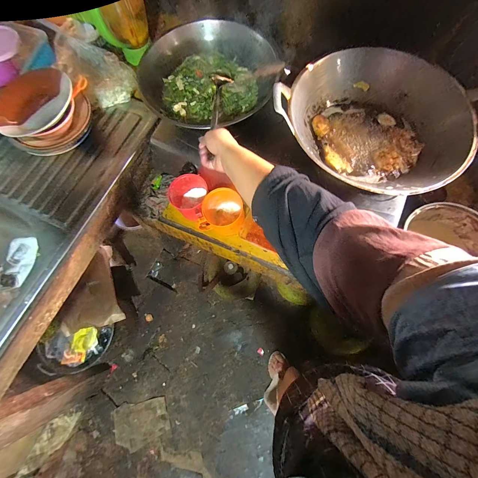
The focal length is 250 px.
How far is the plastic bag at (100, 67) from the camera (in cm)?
75.2
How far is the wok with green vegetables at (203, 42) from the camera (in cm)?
66.0
